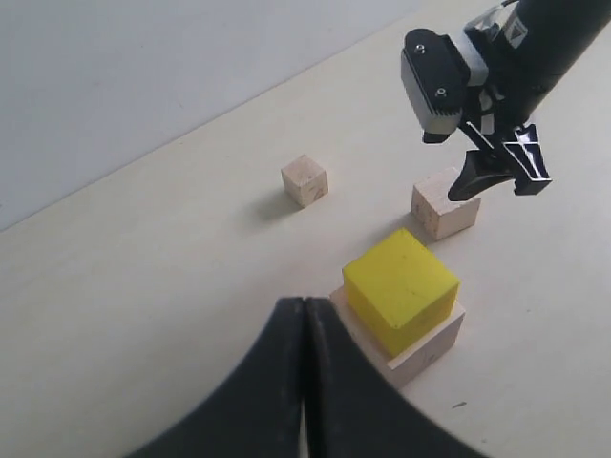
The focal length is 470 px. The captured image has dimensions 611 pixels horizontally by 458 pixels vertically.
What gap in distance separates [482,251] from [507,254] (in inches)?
0.96

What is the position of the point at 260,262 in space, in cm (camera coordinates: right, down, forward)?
(-4.8, 6.2, 52.5)

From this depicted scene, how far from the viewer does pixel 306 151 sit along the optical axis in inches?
24.38

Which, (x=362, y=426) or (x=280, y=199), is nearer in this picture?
(x=362, y=426)

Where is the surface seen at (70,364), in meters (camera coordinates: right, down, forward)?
(-0.237, 0.160, 0.483)

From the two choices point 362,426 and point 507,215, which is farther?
point 507,215

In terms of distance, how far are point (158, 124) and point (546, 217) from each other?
0.490 metres

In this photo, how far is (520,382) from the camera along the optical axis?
16.44 inches

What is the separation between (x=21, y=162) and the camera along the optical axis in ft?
1.838

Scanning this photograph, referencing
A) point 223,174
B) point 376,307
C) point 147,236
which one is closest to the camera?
point 376,307

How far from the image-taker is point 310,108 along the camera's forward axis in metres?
0.668

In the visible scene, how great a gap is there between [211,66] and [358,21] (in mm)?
247

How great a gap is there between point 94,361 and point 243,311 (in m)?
0.158

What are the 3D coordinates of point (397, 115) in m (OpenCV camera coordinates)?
(0.127, -0.124, 0.636)

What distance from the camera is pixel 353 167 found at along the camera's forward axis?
59.2 cm

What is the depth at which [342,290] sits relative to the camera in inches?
15.92

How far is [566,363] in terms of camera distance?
42.2 centimetres

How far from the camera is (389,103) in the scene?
0.652 metres

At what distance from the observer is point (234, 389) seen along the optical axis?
0.075 meters

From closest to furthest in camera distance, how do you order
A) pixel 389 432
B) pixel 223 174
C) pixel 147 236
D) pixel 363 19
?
pixel 389 432, pixel 147 236, pixel 223 174, pixel 363 19

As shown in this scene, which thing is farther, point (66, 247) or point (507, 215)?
point (66, 247)

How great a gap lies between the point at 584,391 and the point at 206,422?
1.456 feet

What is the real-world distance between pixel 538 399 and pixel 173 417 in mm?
325
